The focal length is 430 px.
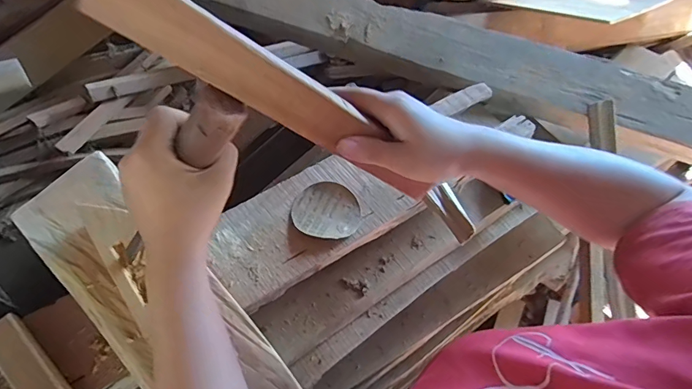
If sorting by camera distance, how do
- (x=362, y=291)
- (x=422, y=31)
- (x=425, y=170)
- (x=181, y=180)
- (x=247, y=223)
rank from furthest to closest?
(x=422, y=31) → (x=362, y=291) → (x=247, y=223) → (x=425, y=170) → (x=181, y=180)

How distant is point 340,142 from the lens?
324 millimetres

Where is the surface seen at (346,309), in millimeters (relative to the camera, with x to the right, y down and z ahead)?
(-1, 178, 657)

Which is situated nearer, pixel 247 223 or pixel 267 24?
pixel 247 223

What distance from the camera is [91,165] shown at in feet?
1.776

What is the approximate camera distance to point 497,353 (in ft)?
0.973

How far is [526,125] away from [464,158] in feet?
1.440

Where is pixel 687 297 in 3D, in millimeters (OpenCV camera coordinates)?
(207, 63, 269)

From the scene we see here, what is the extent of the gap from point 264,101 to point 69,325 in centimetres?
42.3

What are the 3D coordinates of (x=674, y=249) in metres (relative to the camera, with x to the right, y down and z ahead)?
(0.231, 0.039, 0.314)

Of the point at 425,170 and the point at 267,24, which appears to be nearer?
the point at 425,170

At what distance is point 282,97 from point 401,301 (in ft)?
1.633

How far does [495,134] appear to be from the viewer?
35.9 centimetres

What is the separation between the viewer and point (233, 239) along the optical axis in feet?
1.926

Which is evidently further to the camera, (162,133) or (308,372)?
(308,372)

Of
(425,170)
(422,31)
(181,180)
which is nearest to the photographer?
(181,180)

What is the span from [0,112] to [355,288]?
83.2 cm

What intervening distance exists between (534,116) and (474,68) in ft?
0.544

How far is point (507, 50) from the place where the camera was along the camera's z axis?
856 mm

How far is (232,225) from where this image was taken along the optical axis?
1.961 ft

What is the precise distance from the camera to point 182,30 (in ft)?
0.809

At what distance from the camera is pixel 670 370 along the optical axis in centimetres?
22.9

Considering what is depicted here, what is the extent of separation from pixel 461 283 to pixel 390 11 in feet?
1.847
